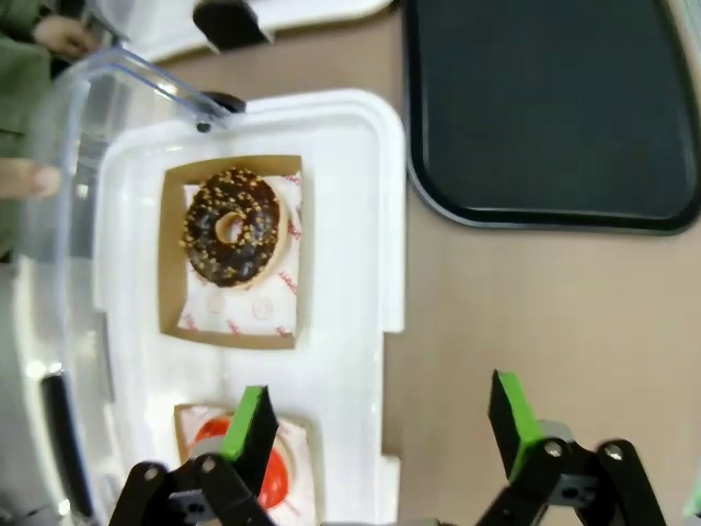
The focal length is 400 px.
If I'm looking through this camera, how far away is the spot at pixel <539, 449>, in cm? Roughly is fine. About 9 cm from the camera.
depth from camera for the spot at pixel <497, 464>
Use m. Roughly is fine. Roughly 0.28 m from the viewpoint.
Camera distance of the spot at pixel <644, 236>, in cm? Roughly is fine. About 26 cm.
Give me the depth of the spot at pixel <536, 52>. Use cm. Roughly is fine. 27 cm from the camera.
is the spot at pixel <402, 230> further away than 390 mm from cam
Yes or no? no
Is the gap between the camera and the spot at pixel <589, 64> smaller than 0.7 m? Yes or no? yes
